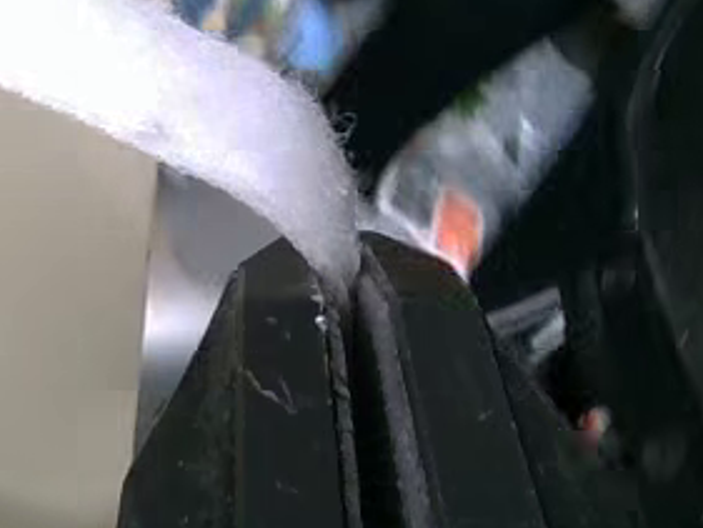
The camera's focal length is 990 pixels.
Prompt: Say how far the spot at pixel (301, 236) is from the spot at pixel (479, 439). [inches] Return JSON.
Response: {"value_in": 1.1}

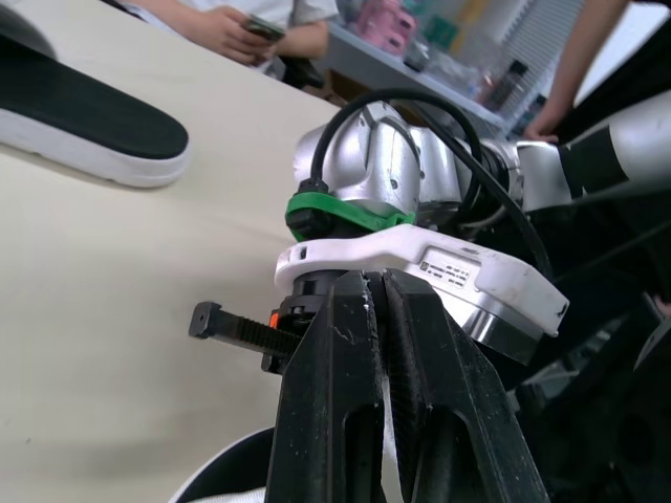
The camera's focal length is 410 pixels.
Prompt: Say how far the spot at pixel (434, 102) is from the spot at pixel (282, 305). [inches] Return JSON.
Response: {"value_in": 4.9}

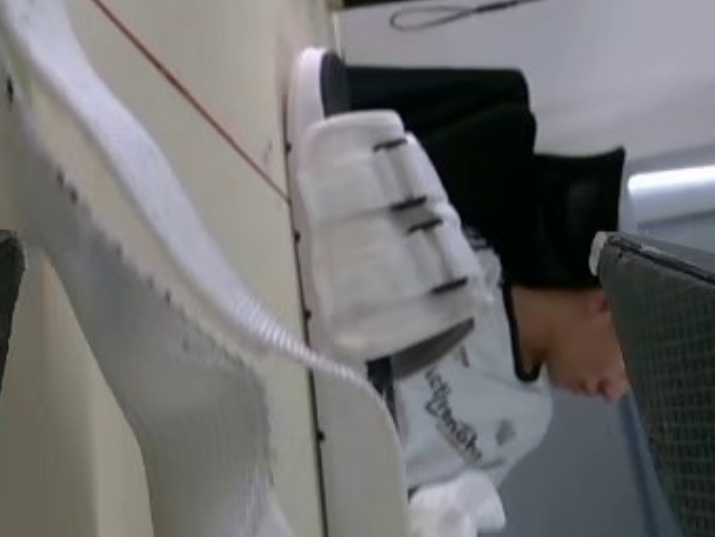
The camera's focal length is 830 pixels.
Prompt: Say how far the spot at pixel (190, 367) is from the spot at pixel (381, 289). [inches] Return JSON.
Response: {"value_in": 10.2}

